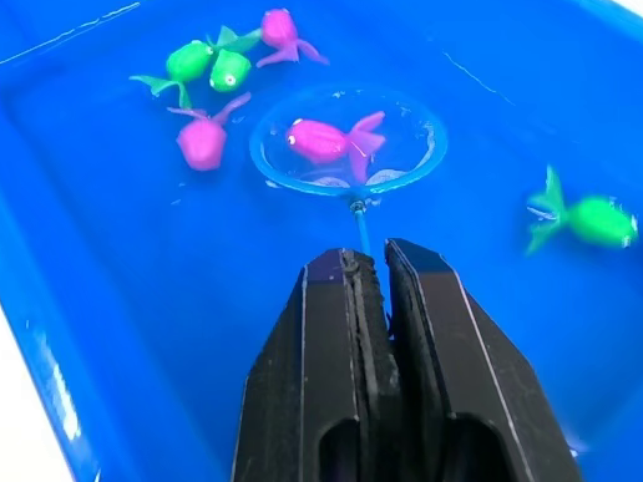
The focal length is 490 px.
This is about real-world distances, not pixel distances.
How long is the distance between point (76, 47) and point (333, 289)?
0.237m

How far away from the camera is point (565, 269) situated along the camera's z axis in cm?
16.8

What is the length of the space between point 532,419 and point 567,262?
129 mm

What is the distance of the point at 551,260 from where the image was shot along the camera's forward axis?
0.557 ft

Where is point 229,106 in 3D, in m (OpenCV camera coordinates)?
(-0.041, -0.060, 0.218)

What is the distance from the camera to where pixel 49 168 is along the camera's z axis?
21.0 cm

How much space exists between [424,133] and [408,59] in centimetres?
5.3

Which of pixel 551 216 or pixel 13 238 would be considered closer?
pixel 13 238

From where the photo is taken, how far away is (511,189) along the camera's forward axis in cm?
18.5

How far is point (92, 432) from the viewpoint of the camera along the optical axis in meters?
0.104

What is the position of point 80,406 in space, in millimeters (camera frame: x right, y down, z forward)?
(-51, 35, 106)

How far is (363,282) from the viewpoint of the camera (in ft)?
0.255

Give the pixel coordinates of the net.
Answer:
(350, 152)

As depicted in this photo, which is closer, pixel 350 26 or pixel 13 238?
pixel 13 238

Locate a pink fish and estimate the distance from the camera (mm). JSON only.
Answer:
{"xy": [329, 140], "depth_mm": 183}

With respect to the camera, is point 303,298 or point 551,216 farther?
point 551,216

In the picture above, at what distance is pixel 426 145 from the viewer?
18.8 centimetres

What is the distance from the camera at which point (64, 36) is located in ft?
0.788

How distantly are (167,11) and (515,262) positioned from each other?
21.3cm
